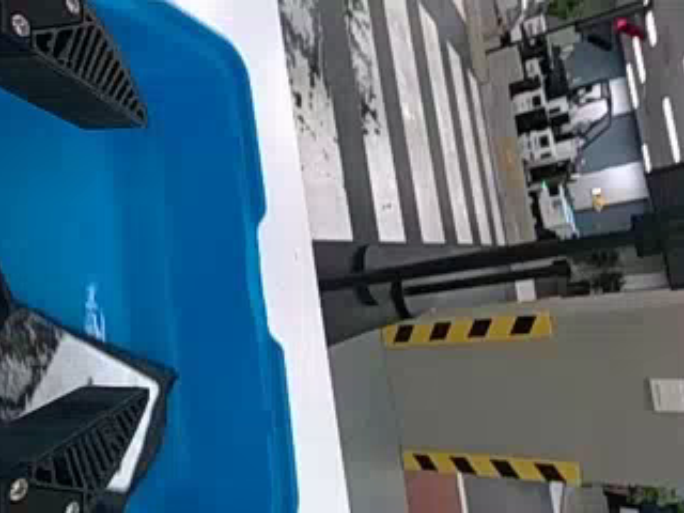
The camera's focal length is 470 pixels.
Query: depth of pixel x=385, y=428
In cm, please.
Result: 226.5
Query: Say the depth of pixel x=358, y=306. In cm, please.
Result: 226.2
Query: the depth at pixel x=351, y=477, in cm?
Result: 193.6
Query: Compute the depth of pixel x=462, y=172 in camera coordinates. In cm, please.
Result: 453.4
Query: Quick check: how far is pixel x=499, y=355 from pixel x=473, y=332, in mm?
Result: 150
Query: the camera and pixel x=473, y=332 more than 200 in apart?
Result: No.
